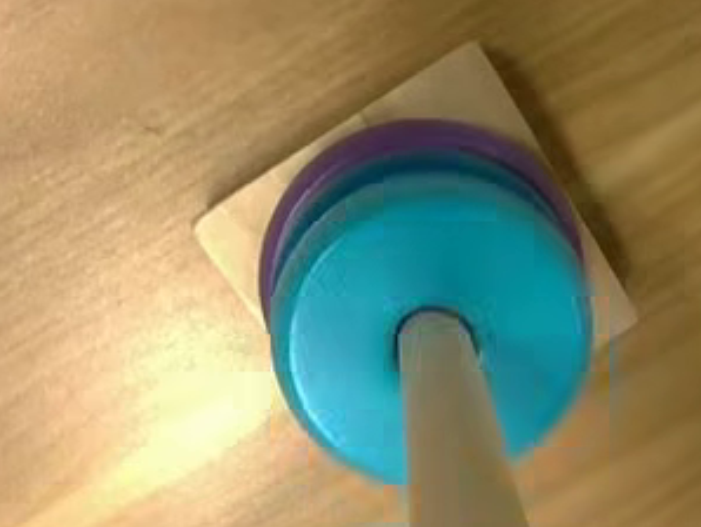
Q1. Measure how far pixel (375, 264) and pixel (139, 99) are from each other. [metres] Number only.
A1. 0.102

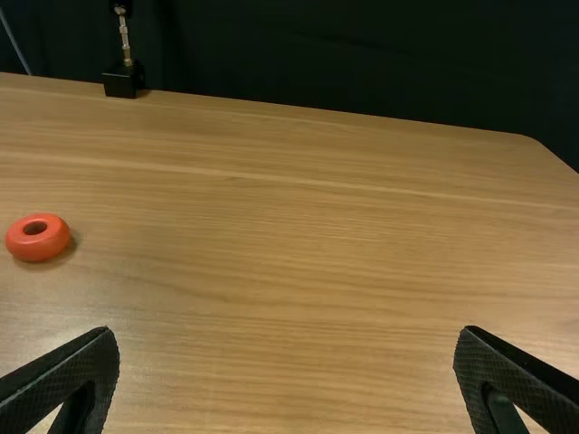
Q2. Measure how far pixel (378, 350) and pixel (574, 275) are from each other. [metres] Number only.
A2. 0.241

